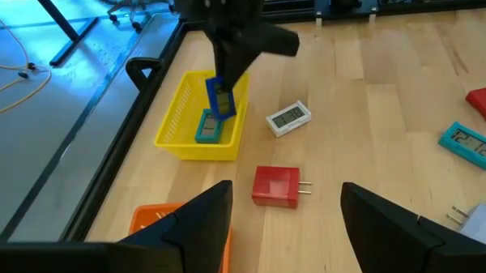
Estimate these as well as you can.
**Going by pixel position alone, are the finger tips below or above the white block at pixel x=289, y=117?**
Below.

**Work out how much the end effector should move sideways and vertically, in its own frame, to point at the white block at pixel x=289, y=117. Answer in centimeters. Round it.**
right: 3; down: 4

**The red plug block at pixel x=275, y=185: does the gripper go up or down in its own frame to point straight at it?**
down

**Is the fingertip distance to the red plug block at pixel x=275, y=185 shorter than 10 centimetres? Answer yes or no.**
No.

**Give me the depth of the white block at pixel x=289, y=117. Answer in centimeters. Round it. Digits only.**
40

